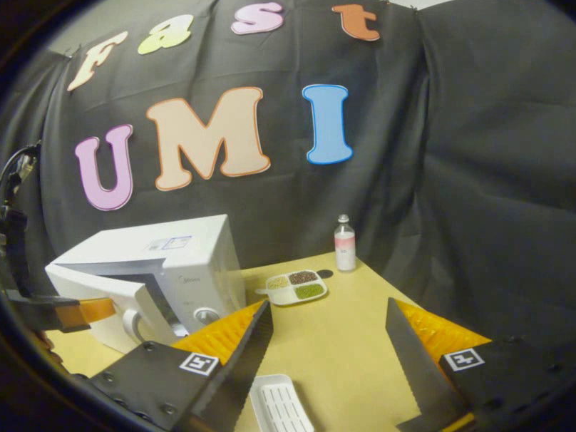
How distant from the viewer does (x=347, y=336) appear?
0.410m

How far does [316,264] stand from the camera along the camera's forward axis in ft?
2.477

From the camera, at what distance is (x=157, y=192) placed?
0.642m

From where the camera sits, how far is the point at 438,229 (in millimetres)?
804

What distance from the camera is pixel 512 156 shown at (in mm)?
419

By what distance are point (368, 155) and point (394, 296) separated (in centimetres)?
52.5

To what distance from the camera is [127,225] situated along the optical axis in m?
0.655

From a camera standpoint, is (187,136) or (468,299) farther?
(468,299)

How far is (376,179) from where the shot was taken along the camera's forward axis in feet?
2.539

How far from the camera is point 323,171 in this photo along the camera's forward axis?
735 mm

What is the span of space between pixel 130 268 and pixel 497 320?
3.737 feet

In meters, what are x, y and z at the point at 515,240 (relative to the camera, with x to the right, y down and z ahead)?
(0.712, 0.097, 0.455)

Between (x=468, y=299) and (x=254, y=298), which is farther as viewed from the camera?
(x=468, y=299)

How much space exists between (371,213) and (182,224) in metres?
0.642

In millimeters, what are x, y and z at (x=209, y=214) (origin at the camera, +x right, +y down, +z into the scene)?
(-247, -3, 699)

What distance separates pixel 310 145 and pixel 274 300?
1.731ft

